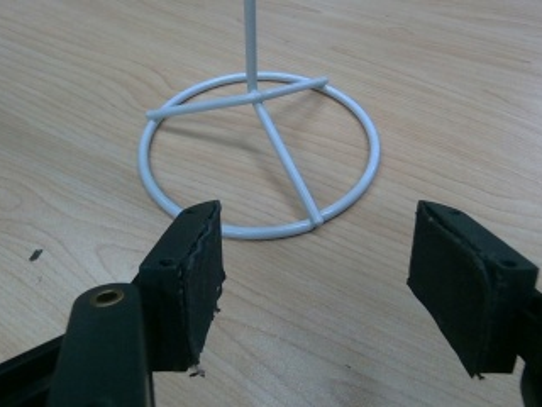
Say whether the point at (290, 197) is located less than 3.8 inches from the camera that shot this.
no
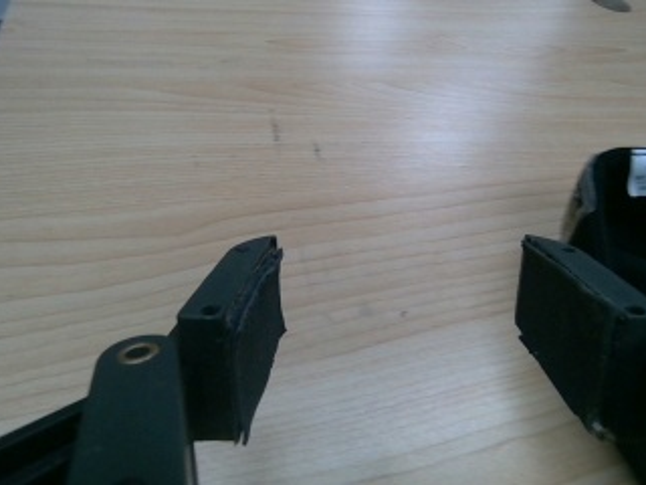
Say whether the point at (374, 136) is located less than 16 inches from the camera that shot this.
yes
